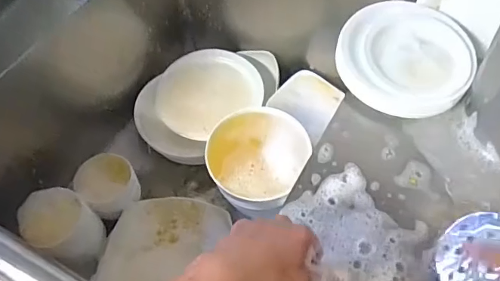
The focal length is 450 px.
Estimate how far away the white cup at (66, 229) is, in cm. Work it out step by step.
Edges: (18, 224), (103, 224)
Real span ~ 14.6 cm
Span in pixels = 103 - 18 = 85 px
Distance = focal length * real span / span in pixels = 450 * 14.6 / 85 = 77.3 cm
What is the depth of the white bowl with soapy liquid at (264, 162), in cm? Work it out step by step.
Edges: (286, 112), (233, 207)
Real span ~ 19.3 cm
Span in pixels = sqrt((286 - 233)**2 + (207 - 112)**2) = 109 px
Distance = focal length * real span / span in pixels = 450 * 19.3 / 109 = 79.7 cm
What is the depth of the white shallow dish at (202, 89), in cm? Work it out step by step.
Edges: (155, 96), (263, 96)
Real span ~ 23.1 cm
Span in pixels = 263 - 155 = 108 px
Distance = focal length * real span / span in pixels = 450 * 23.1 / 108 = 96.2 cm
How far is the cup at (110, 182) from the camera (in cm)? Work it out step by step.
Edges: (86, 160), (128, 205)
Real span ~ 11.1 cm
Span in pixels = sqrt((128 - 86)**2 + (205 - 160)**2) = 62 px
Distance = focal length * real span / span in pixels = 450 * 11.1 / 62 = 80.6 cm
